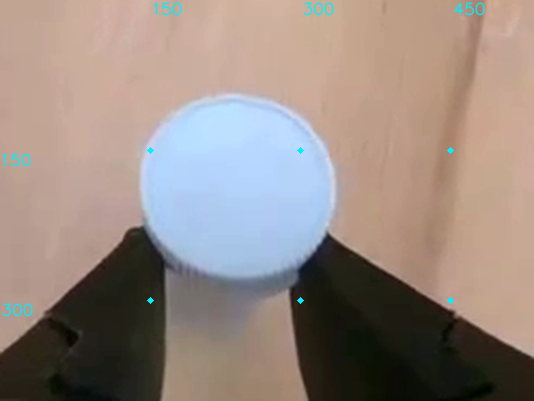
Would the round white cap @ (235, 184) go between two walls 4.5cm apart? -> yes
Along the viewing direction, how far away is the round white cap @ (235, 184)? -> 9.1cm
